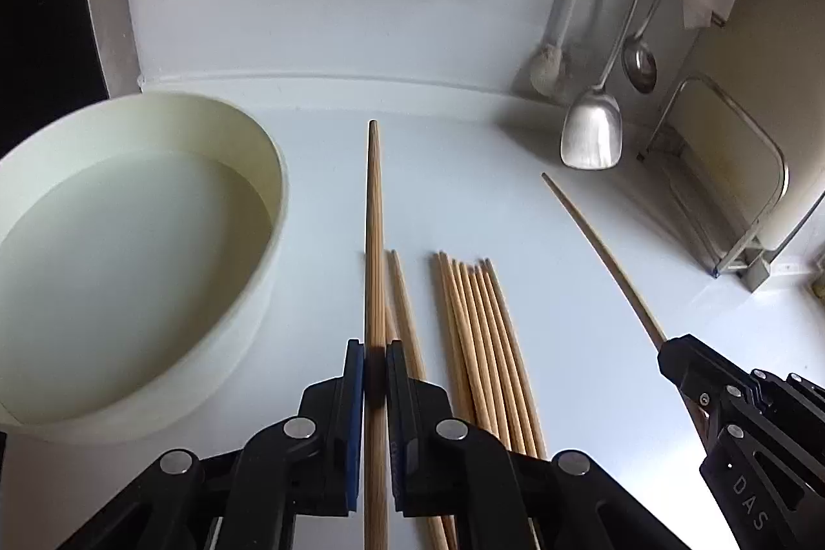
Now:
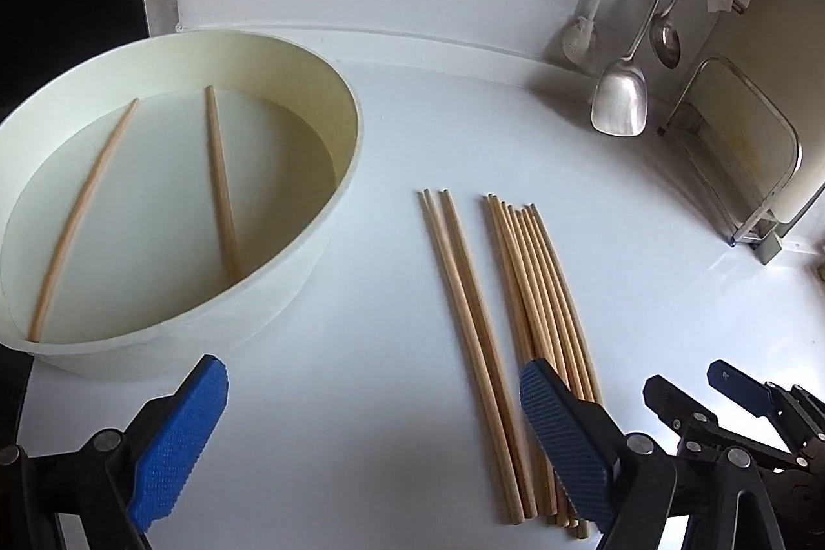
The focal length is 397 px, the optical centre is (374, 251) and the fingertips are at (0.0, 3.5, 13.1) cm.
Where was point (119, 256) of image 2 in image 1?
[80, 328]
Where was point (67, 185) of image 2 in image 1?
[32, 254]
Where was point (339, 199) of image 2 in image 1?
[266, 272]
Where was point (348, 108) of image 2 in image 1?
[278, 174]
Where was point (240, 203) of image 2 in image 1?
[186, 271]
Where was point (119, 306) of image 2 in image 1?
[83, 380]
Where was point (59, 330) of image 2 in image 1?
[30, 407]
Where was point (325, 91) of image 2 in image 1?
[262, 154]
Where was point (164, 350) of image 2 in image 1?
[123, 423]
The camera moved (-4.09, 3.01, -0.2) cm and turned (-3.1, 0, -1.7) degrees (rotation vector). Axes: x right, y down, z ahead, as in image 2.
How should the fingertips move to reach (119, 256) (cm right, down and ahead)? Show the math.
Match in image 1: (80, 328)
Lens distortion: too large to triangulate
Estimated depth ≈ 20.3 cm
Right of the camera ≈ -15.3 cm
Down from the camera ≈ 0.3 cm
Offset = (right, down, depth) − fingertips = (-15.3, 0.3, 20.3) − (0.0, 3.5, 13.1) = (-15.3, -3.2, 7.2) cm
Is that point where the fingertips would close? no
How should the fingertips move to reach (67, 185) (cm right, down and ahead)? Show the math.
Match in image 1: (32, 254)
Lens distortion: too large to triangulate
Estimated depth ≈ 23.0 cm
Right of the camera ≈ -23.1 cm
Down from the camera ≈ -5.0 cm
Offset = (right, down, depth) − fingertips = (-23.1, -5.0, 23.0) − (0.0, 3.5, 13.1) = (-23.1, -8.5, 9.9) cm
Is that point where the fingertips would close? no
